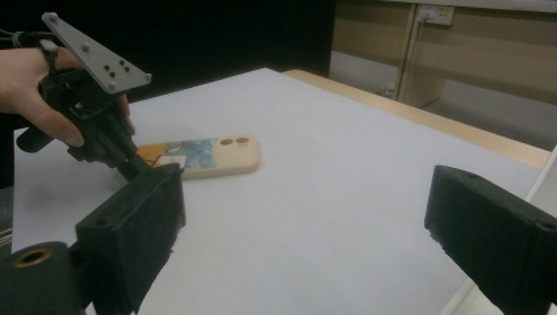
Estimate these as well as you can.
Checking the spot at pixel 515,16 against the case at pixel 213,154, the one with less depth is the case at pixel 213,154.
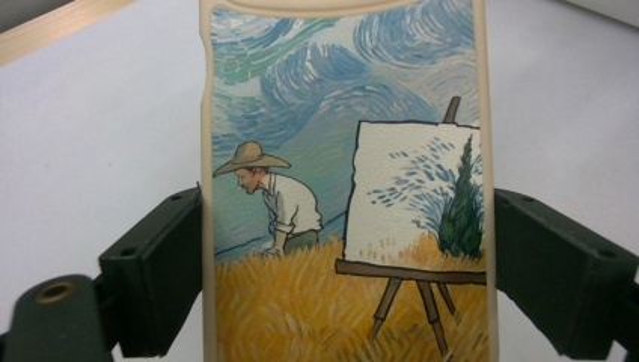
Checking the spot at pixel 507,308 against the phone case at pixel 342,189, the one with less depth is the phone case at pixel 342,189.
